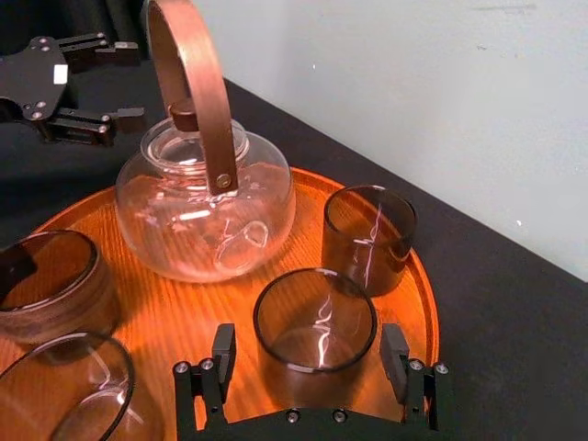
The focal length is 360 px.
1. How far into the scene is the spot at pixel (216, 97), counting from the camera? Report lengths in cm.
Close to 20.1 centimeters.
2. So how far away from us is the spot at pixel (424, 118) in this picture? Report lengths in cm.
37.1 centimeters from the camera.
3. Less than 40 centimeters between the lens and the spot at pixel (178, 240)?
Yes.
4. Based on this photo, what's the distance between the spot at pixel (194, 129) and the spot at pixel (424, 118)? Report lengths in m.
Somewhere around 0.238 meters.
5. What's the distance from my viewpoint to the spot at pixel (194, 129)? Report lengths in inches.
It's about 10.1 inches away.
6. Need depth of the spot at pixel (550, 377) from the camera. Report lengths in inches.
The depth is 9.3 inches.
